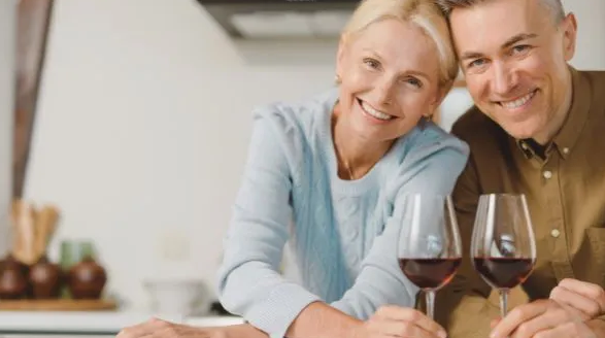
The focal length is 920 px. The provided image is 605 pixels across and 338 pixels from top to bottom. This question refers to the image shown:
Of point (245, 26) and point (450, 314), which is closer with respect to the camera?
point (450, 314)

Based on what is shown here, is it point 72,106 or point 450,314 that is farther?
point 72,106

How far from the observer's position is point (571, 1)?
3.75 metres

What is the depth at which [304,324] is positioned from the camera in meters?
1.39

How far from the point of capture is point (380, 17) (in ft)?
5.22

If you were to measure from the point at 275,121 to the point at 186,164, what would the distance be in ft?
7.33

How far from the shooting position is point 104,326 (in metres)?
3.37

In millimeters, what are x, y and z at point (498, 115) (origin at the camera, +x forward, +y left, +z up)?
(1678, -358, 97)

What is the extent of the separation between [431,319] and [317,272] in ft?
1.75

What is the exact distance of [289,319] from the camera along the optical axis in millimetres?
1411

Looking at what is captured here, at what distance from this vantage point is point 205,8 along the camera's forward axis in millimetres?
3381

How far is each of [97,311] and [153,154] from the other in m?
0.75

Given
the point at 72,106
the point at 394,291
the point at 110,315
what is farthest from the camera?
the point at 72,106

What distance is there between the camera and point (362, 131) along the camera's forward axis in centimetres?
164

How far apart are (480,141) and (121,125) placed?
2411 millimetres

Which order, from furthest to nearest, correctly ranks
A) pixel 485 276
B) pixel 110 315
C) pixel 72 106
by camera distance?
pixel 72 106 → pixel 110 315 → pixel 485 276

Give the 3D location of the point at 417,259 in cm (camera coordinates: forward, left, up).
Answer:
(123, -15, -12)

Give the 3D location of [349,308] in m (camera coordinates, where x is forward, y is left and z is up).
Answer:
(1.48, -0.08, -0.23)

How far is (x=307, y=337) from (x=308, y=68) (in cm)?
255

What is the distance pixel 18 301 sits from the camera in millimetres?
3604

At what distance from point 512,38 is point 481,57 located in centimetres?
6

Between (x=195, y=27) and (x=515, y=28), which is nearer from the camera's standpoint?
(x=515, y=28)

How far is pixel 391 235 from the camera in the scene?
60.5 inches
